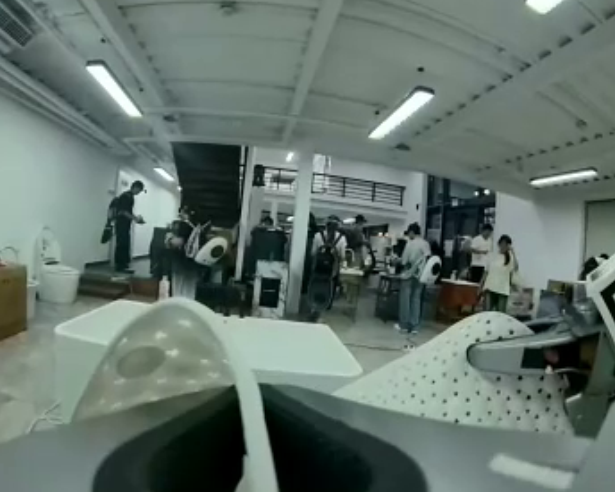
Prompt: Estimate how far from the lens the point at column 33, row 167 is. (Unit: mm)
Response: 2309

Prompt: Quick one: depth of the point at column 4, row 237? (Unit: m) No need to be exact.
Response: 1.94

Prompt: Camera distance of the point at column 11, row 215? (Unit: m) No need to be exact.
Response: 2.04

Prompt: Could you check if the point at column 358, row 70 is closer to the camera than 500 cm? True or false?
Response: true

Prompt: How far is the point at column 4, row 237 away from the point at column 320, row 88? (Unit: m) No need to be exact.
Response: 4.19

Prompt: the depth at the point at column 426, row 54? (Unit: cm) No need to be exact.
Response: 222

